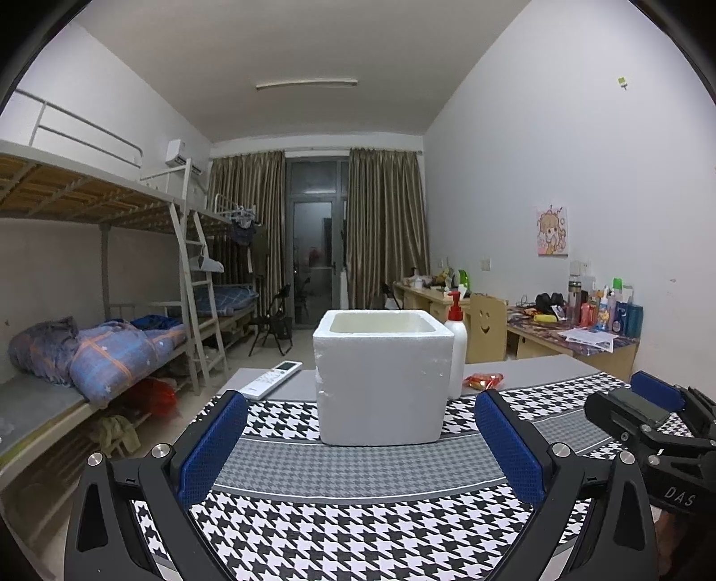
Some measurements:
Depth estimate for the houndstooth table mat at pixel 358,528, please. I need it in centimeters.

I'd say 20.6 centimeters.

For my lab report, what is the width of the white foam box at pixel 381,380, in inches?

Around 6.6 inches across.

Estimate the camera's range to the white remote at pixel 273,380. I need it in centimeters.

51.6 centimeters, roughly.

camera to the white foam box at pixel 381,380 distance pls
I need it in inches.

Its depth is about 12.9 inches.

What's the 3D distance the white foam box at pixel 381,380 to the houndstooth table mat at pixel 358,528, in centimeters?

Roughly 17.7 centimeters.

